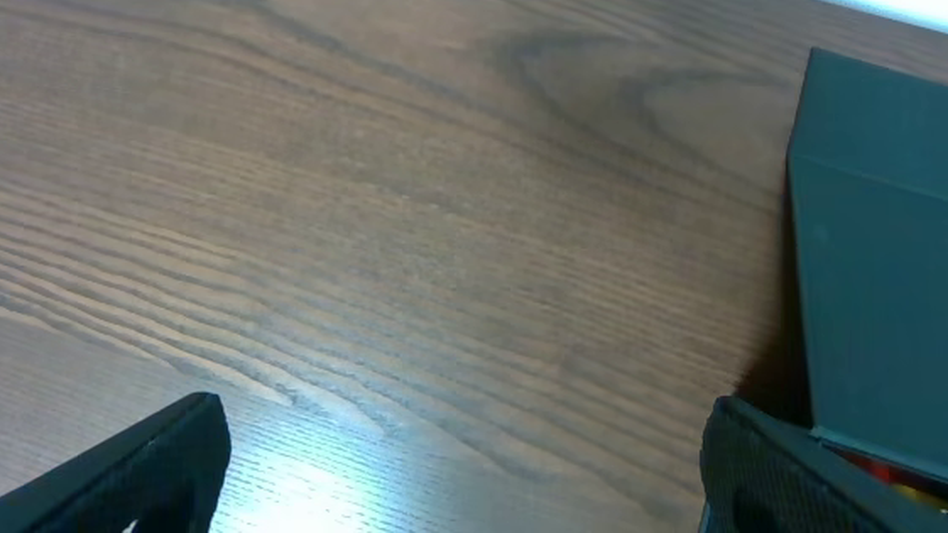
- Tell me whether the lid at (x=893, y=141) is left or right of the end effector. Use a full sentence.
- Measured against the claw, the lid lies right.
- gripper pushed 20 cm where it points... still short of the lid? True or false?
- true
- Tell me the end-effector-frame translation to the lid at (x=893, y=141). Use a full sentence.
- It's 28.4 cm right, 3.3 cm down and 27.6 cm forward.
